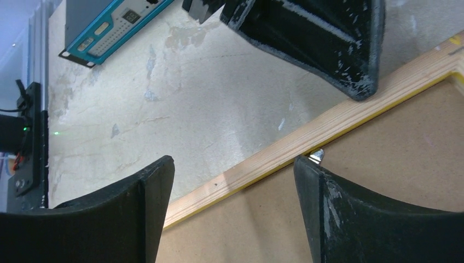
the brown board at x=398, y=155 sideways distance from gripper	Right 4 in.
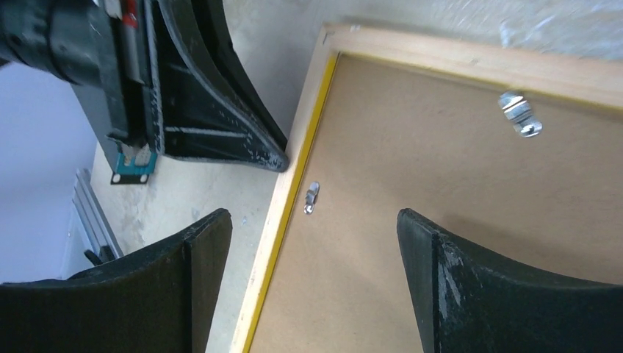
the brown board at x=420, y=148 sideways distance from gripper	Right 2 in.
